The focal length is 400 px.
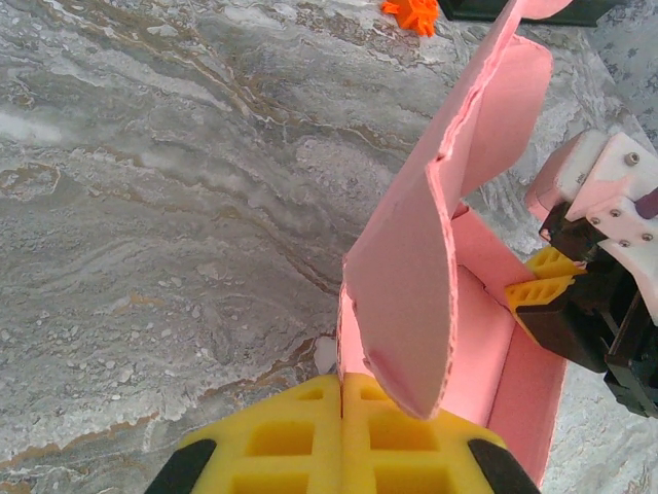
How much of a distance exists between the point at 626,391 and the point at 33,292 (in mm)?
260

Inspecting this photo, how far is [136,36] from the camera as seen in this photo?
0.719 feet

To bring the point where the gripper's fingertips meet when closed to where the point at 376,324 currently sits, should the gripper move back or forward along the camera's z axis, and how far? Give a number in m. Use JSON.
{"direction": "back", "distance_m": 0.019}

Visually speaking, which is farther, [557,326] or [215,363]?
[557,326]

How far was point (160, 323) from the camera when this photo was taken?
18.0cm

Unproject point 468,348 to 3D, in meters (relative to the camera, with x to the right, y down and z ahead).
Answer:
(0.084, 0.063, 0.252)

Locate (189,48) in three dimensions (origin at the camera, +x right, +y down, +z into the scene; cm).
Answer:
(-8.4, -11.6, 23.4)

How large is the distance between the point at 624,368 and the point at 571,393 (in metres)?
0.153

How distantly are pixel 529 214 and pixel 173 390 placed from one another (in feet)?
1.017

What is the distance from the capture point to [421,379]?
6.1cm

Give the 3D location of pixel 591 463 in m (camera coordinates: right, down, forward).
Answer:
(0.185, 0.155, 0.286)

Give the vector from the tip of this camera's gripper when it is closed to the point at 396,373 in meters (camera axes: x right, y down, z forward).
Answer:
(0.009, -0.014, -0.025)

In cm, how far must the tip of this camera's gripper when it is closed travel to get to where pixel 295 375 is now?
11.5

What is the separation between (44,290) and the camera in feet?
0.533

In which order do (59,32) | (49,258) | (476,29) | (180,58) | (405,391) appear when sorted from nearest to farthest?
(405,391) → (49,258) → (59,32) → (180,58) → (476,29)

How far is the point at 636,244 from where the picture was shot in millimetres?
157

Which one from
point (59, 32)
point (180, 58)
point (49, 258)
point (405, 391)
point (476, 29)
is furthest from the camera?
point (476, 29)

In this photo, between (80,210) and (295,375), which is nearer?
(80,210)

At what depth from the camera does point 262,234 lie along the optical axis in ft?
0.716

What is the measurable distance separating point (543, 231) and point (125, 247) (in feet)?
0.613

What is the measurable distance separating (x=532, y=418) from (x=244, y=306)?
0.174 metres

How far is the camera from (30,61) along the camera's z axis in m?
0.188

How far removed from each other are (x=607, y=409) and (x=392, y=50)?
1.093 feet

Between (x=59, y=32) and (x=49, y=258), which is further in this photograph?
(x=59, y=32)

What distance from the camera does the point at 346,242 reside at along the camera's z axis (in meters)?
0.244

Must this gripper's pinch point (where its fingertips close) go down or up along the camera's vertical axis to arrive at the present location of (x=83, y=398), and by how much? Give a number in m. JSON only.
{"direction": "down", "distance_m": 0.025}

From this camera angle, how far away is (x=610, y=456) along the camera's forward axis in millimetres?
298
